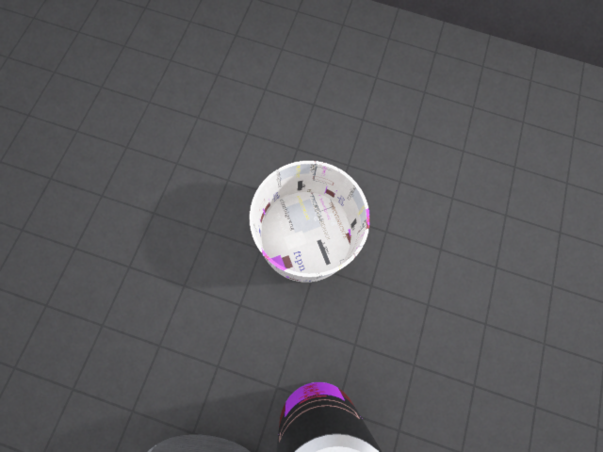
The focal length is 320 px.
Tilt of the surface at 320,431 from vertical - 1 deg
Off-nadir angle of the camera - 14 deg
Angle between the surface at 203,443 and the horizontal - 90 deg
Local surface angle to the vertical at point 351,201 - 0 deg
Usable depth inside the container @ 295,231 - 7 cm
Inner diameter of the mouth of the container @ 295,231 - 9 cm
